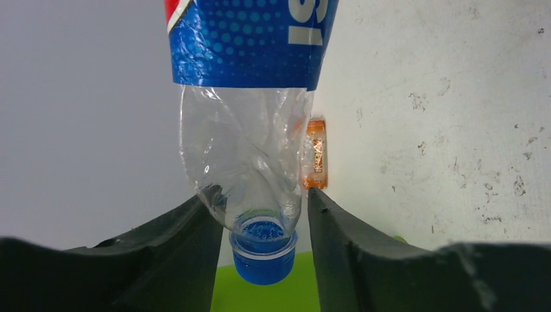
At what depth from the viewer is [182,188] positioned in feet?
2.108

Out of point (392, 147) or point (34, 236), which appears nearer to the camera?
point (392, 147)

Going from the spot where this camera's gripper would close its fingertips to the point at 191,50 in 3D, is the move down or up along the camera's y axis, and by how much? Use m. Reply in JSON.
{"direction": "up", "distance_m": 0.046}

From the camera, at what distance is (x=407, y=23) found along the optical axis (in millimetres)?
422

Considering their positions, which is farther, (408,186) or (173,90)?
(173,90)

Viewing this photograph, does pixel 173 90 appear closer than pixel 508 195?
No

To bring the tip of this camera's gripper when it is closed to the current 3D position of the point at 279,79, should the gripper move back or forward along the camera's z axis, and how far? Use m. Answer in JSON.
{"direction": "back", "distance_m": 0.070}

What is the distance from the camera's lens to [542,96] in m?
0.277

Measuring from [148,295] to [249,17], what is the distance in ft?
0.232

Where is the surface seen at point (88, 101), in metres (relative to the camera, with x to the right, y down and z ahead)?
(-0.386, -0.120, 0.580)

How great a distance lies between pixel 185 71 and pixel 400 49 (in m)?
0.450

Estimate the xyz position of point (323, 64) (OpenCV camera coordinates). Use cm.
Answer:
(11.7, -22.2, 65.8)

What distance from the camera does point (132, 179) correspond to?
606mm

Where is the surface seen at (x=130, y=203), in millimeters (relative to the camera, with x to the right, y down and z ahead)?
(-309, 95, 604)

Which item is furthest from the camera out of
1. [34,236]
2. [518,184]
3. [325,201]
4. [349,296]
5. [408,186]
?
[34,236]

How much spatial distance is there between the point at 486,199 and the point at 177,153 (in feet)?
1.870

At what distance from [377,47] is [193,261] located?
0.501 meters

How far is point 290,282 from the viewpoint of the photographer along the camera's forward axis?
0.379 metres

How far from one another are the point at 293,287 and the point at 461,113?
1.036 ft

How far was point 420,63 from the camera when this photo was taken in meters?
0.408

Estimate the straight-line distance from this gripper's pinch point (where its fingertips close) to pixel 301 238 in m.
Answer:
0.624

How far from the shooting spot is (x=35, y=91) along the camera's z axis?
54.8cm

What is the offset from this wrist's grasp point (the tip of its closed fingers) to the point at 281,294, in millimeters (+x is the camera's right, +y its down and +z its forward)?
(14, 160, 217)

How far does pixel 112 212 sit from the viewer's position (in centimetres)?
59.1

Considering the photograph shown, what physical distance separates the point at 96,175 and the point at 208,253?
1.907 ft

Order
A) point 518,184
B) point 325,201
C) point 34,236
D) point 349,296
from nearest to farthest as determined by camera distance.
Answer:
point 349,296 → point 325,201 → point 518,184 → point 34,236

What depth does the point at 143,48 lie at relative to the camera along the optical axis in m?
0.620
